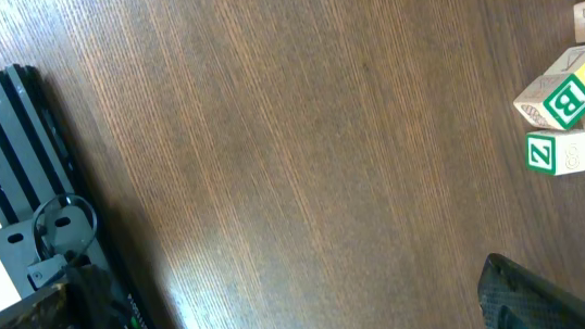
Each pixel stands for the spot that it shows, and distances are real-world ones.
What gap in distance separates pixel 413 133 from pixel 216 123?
15.5 centimetres

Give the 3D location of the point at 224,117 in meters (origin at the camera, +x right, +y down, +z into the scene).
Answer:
(-0.052, -0.036, 0.267)

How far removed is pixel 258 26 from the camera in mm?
257

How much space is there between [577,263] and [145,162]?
0.38 meters

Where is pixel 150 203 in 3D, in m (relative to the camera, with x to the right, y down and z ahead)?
(-0.111, 0.031, 0.274)

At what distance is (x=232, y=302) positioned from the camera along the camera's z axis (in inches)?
11.67

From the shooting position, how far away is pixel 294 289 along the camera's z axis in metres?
0.30

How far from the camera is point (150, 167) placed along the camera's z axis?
269mm

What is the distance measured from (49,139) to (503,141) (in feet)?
1.13

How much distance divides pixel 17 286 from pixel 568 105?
1.369 ft

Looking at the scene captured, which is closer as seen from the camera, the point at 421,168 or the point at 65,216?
the point at 65,216

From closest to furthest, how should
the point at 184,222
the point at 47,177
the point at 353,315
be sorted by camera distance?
the point at 47,177 < the point at 184,222 < the point at 353,315

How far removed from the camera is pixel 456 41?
10.69 inches

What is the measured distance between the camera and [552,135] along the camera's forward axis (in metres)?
0.27

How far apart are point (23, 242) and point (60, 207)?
0.110 feet

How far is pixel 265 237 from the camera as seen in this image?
288 millimetres

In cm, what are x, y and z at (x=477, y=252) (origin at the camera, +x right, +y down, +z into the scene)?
(15.9, 7.6, 30.7)

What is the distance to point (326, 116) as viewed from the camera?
274mm

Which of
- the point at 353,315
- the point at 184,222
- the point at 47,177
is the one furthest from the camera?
the point at 353,315

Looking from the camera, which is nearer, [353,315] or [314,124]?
[314,124]

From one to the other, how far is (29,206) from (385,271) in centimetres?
28.0

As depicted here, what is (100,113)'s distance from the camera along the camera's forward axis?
10.16 inches

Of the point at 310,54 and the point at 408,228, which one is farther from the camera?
the point at 408,228
